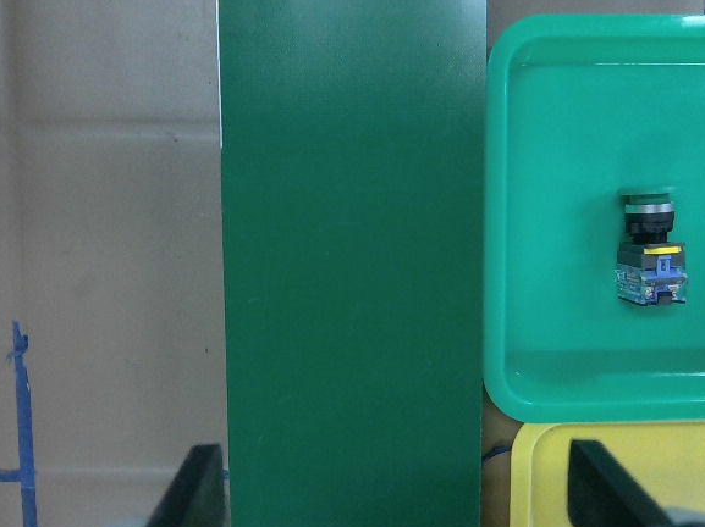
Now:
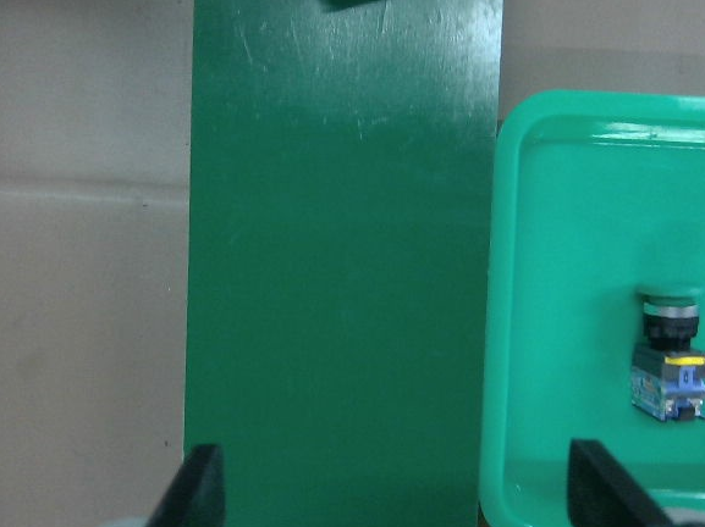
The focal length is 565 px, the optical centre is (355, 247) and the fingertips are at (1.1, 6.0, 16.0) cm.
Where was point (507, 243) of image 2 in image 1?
[500, 156]
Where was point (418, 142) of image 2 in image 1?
[415, 74]
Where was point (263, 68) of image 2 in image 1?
[281, 17]
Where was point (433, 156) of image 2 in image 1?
[429, 87]
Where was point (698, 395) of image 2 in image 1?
[675, 281]
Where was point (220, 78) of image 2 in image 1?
[243, 30]
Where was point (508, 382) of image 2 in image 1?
[506, 283]
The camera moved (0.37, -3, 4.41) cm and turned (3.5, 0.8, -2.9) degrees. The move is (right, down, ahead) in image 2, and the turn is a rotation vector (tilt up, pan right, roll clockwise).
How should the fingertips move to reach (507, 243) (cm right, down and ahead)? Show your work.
Same point in image 1: (500, 156)
Lens distortion: small
With the camera's turn undone = (500, 156) rotated by (-3.5, -0.8, 2.9) degrees = (494, 198)
Disparity in y = 198 - 243 = -45 px
Pixels from centre = 198 - 247 = -49 px
Depth = (focal length * move down - pixels from centre * move ahead) / disparity = (565 * (-3) - (-49) * 4.41) / (-45) = (-1695 - (-216.09)) / (-45) = -1478.91 / (-45) = 32.9 cm
Right of the camera = (x - centre x) * depth / focal length = (507 - 355) * 32.9 / 565 = 8.9 cm
Down from the camera = (y - centre y) * depth / focal length = (243 - 247) * 32.9 / 565 = -0.2 cm
Offset = (right, down, depth) - fingertips = (8.9, -0.2, 32.9) - (1.1, 6.0, 16.0) = (7.8, -6.2, 16.9) cm
Is that point where the fingertips would close? no
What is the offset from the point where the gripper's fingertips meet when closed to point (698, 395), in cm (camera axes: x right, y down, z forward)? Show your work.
Same point in image 1: (675, 281)
Lens distortion: small
With the camera's turn undone = (675, 281) rotated by (-3.5, -0.8, 2.9) degrees = (664, 331)
Disparity in y = 331 - 395 = -64 px
Pixels from centre = 331 - 247 = 84 px
Depth = (focal length * move down - pixels from centre * move ahead) / disparity = (565 * (-3) - 84 * 4.41) / (-64) = (-1695 - 370.44) / (-64) = -2065.44 / (-64) = 32.3 cm
Right of the camera = (x - centre x) * depth / focal length = (698 - 355) * 32.3 / 565 = 19.6 cm
Down from the camera = (y - centre y) * depth / focal length = (395 - 247) * 32.3 / 565 = 8.5 cm
Offset = (right, down, depth) - fingertips = (19.6, 8.5, 32.3) - (1.1, 6.0, 16.0) = (18.5, 2.5, 16.3) cm
Is that point where the fingertips would close? no
